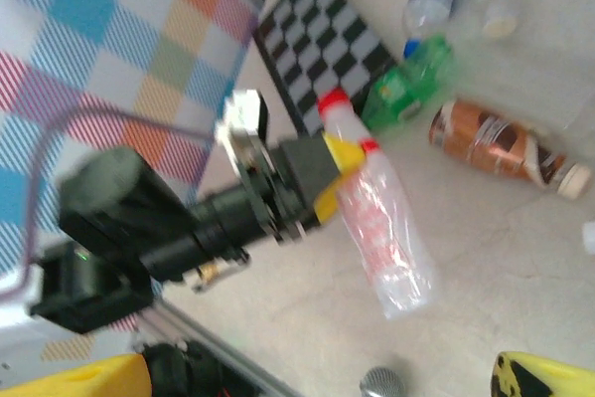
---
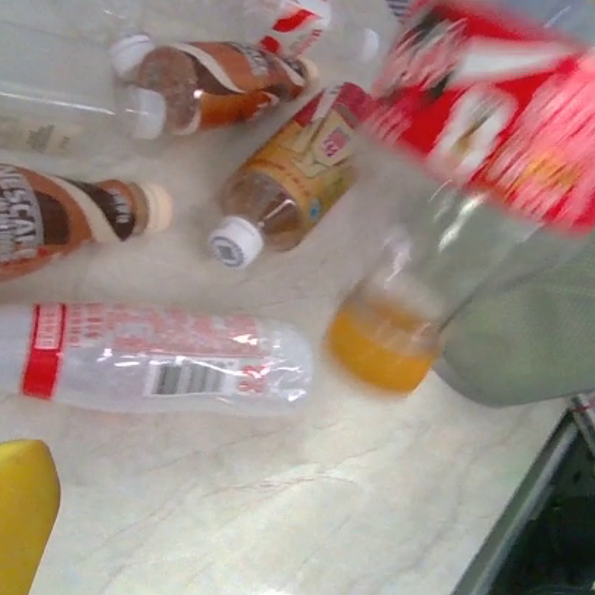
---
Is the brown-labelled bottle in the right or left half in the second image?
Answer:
Left
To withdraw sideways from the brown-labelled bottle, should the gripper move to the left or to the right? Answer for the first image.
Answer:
Left
